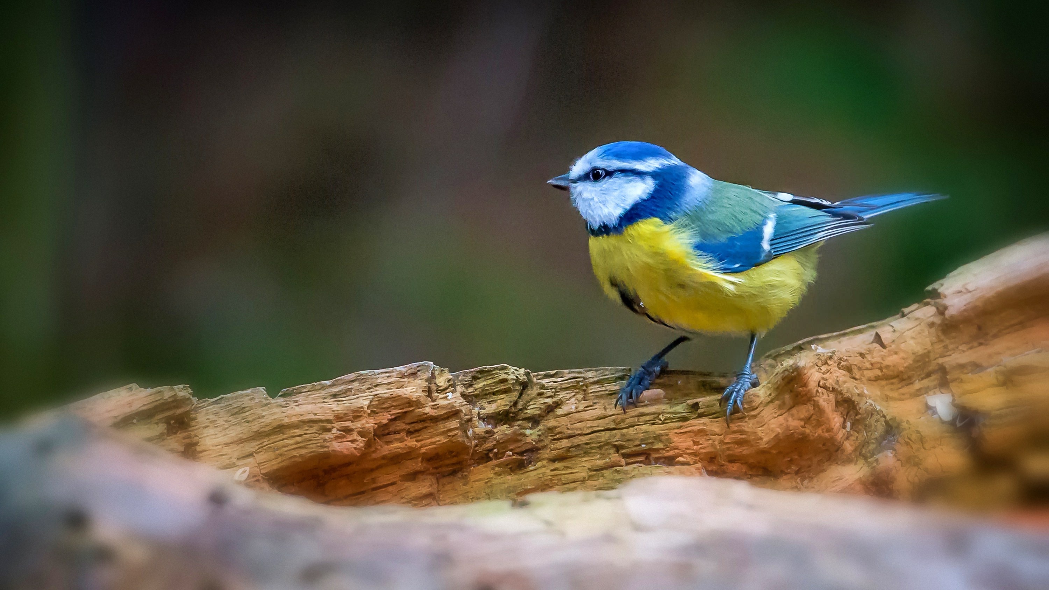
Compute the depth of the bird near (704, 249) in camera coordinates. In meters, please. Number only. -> 0.26
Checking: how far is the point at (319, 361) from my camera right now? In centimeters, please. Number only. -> 32
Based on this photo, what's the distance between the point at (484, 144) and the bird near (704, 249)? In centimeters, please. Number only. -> 11
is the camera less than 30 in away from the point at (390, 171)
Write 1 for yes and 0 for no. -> 1
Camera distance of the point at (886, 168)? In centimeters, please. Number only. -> 31
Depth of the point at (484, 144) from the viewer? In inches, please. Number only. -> 13
